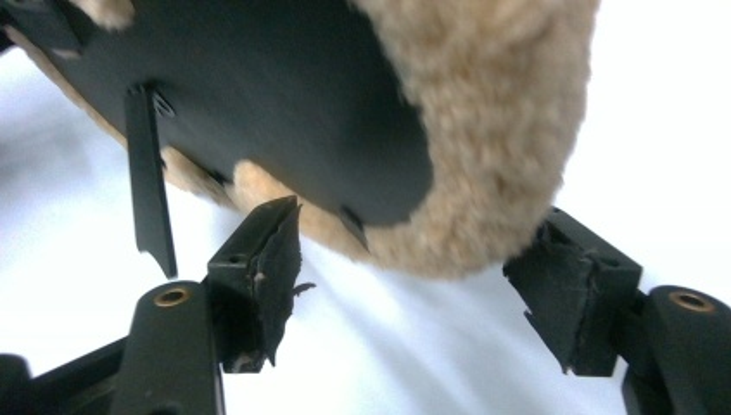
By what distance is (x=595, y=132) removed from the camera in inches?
8.65

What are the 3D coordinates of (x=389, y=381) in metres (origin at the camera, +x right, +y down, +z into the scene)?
(0.011, 0.080, 0.172)

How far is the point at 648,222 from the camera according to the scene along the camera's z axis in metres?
0.188

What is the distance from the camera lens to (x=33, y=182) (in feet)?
0.913

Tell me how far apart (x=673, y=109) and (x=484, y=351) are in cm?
18.2

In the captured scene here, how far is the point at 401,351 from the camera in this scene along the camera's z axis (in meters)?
0.177

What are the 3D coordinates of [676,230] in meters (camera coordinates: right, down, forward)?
(0.153, 0.012, 0.184)

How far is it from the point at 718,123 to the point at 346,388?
0.809 feet

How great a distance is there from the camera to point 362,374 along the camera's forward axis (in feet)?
0.575

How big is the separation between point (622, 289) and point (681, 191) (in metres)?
0.174

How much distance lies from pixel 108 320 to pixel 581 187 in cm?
27.4

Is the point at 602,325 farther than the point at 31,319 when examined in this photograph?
No

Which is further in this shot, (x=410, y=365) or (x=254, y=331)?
(x=410, y=365)

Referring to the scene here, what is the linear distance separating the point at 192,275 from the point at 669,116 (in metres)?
0.291

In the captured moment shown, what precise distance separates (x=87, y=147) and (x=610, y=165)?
0.362 meters

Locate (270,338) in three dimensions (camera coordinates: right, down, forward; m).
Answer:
(-0.019, 0.026, 0.075)

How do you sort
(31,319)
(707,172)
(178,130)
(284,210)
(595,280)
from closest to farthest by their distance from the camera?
1. (595,280)
2. (284,210)
3. (178,130)
4. (707,172)
5. (31,319)

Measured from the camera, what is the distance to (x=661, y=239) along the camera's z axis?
18.3 centimetres

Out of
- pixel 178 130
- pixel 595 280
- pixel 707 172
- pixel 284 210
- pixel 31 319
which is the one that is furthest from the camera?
pixel 31 319

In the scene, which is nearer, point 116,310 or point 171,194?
point 116,310

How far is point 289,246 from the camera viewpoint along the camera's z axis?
0.291 feet

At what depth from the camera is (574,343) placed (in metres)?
0.073

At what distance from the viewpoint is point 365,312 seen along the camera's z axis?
19.0cm
